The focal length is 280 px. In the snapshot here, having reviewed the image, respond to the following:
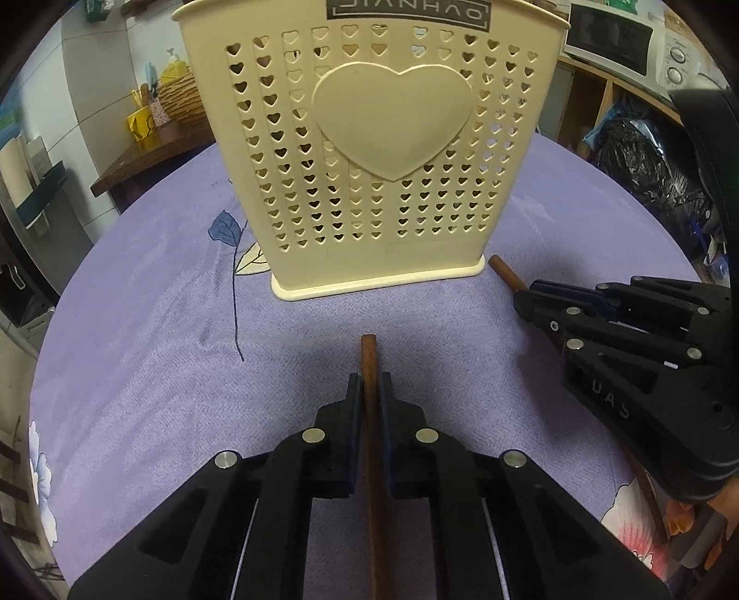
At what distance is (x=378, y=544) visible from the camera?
0.086 metres

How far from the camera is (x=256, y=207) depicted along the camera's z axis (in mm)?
107

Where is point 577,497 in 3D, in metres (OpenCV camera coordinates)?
(0.103, 0.094, 0.088)

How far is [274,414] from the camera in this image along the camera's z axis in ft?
0.396

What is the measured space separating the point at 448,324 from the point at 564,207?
0.647ft

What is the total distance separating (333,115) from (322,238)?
0.206ft

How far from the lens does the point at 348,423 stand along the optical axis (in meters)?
0.087

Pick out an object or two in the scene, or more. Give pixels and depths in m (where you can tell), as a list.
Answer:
- microwave (614,34)
- black bag (647,170)
- wicker basket (180,99)
- cream utensil holder (369,153): 0.094 m
- purple tablecloth (153,350): 0.137 m

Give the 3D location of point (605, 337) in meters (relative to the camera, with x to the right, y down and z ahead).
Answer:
(0.089, 0.010, 0.079)

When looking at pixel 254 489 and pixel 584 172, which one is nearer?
pixel 254 489

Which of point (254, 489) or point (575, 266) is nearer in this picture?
point (254, 489)

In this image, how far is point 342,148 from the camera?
0.295ft

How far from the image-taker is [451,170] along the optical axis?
105mm

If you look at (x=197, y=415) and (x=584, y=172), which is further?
(x=584, y=172)

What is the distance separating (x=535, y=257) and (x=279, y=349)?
0.180 meters

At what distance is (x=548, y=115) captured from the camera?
2.408 ft

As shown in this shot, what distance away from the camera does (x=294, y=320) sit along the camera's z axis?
150 millimetres

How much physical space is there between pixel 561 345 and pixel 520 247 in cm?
10.1
